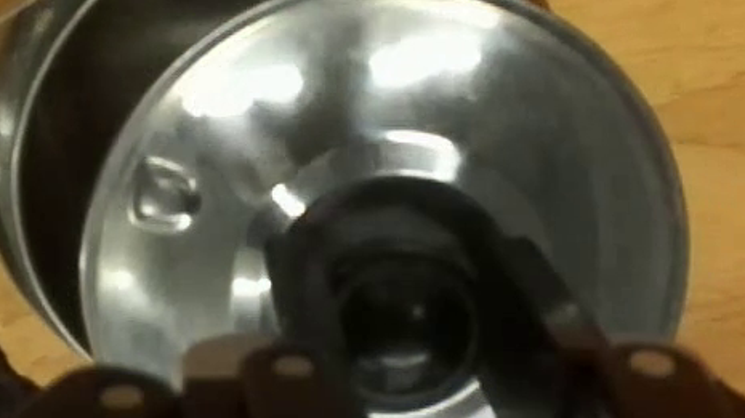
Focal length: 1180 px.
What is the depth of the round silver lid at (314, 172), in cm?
17.3
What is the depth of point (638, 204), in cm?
17.3
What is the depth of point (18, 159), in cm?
18.4
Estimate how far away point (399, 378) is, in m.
0.162
